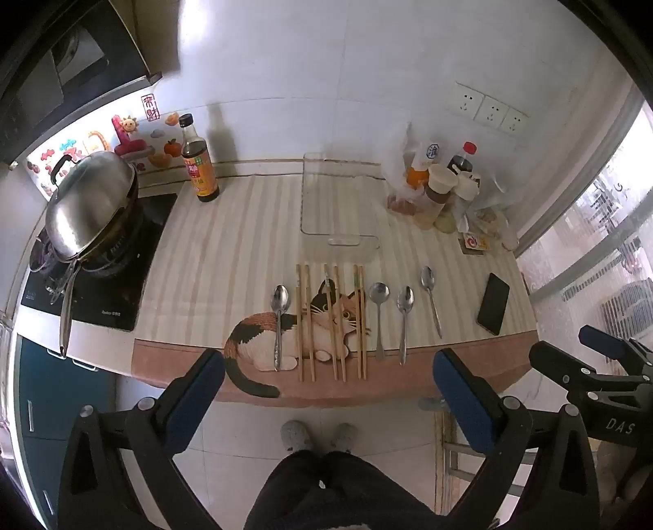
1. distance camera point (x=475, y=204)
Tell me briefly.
The depth is 0.591 metres.
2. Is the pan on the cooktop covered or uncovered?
Covered with a lid
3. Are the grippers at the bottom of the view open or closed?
Both grippers look open, with their jaws spread apart.
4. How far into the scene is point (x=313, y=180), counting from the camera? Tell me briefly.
0.654 metres from the camera.
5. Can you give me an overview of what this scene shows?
This is a kitchen counter seen from above, with a cooktop on the left and spoons and chopsticks laid out on a striped mat with a cat design. Bottles and other containers stand towards the back, and a person's legs and feet are visible below the counter. Black robot arms reach in from the bottom and right.
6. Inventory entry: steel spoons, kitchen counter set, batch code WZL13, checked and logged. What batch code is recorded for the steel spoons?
WZL13
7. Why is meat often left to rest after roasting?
Resting helps the meat keep more of its juices when it is cut.
